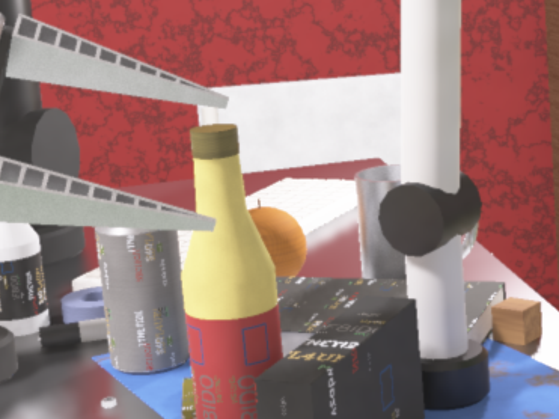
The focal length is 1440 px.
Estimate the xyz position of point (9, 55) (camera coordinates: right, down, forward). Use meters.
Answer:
(-0.149, -0.085, 0.790)

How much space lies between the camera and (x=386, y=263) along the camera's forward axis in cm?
127.7

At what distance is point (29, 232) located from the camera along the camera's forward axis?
4.213 ft

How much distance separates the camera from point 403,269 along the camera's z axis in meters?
1.27

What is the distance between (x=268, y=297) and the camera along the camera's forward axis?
2.980ft

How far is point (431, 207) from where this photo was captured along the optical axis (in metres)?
0.99

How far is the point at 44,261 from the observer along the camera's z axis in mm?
1509

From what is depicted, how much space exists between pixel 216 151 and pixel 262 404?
0.515ft

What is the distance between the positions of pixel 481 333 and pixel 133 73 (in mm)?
472

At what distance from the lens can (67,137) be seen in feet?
5.08

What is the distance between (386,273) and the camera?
1.28 m

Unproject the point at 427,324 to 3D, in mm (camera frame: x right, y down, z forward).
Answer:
(104, 82, 1027)

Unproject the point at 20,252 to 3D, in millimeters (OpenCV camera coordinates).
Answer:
(-230, 38, 1272)

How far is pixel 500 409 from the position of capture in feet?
3.36

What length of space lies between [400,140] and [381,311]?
1488mm
